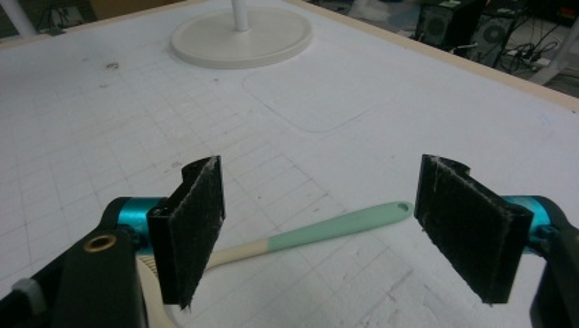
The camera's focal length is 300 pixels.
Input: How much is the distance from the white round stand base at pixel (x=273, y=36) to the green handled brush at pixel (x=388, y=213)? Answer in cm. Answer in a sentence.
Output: The distance separating the white round stand base at pixel (x=273, y=36) and the green handled brush at pixel (x=388, y=213) is roughly 31.8 centimeters.
